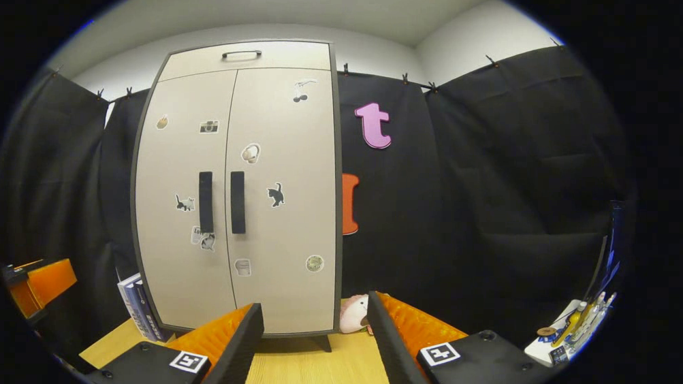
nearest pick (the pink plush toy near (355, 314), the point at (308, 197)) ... The point at (308, 197)
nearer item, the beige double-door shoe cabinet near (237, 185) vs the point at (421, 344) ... The point at (421, 344)
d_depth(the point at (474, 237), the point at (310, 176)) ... 40 cm
